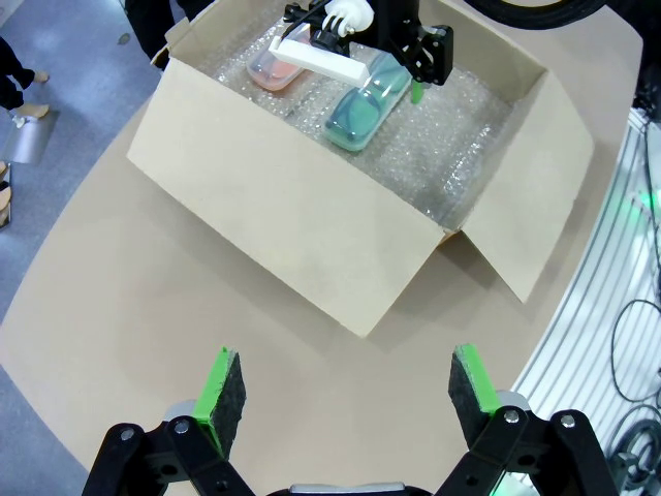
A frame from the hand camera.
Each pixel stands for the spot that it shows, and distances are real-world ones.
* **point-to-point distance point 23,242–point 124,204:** 145 cm.
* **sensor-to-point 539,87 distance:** 34 cm.
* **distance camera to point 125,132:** 44 cm.
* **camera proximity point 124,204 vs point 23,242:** Point 124,204.
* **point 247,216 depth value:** 36 cm.
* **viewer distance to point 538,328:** 40 cm.
